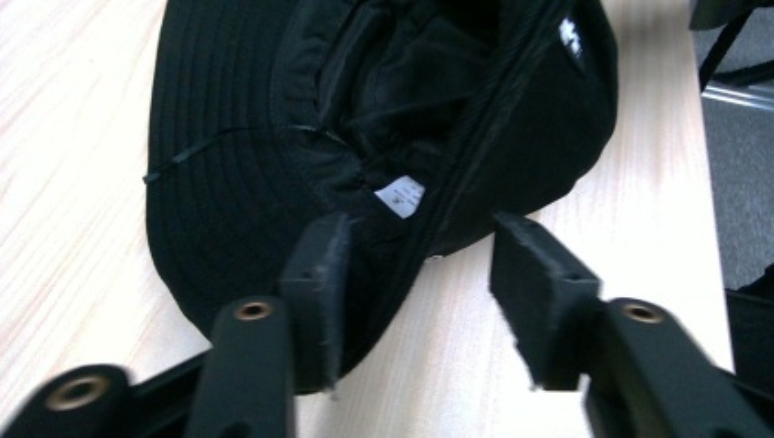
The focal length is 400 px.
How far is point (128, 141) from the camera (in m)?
0.231
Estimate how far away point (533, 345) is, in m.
0.082
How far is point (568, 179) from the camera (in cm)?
17.6
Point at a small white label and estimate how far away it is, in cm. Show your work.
Location: (398, 196)
Opposite edges: (388, 208), (415, 180)
Size in pixels = √((415 - 388)² + (208 - 180)²) = 39 px
Actual size ≈ 2.1 cm
Depth = focal length × actual size / size in pixels = 400 × 2.1 / 39 = 21.5 cm
